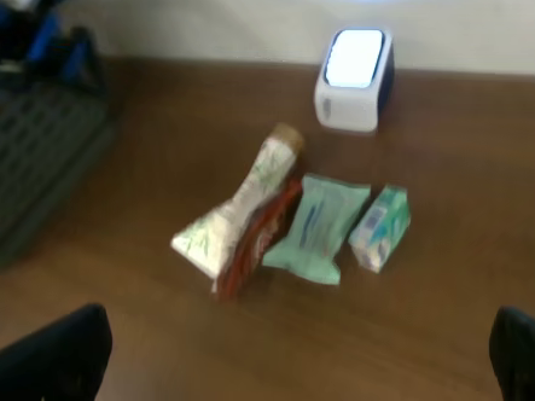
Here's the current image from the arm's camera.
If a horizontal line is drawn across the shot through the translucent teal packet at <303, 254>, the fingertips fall below it.
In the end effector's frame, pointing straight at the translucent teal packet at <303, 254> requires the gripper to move down.
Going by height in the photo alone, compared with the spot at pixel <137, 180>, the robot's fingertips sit lower.
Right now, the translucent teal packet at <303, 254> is 315 millimetres from the gripper tips.
